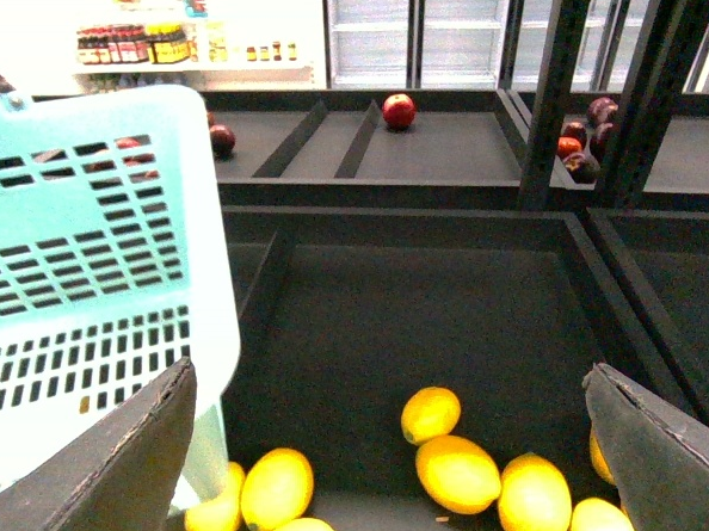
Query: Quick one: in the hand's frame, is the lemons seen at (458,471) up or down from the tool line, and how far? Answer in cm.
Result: Down 32.5 centimeters
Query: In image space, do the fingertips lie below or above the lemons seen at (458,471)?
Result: Above
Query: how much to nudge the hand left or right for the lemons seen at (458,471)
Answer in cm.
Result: Right 9.3 centimeters
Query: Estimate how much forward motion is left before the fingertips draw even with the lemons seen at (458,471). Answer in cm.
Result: 22.2 centimeters
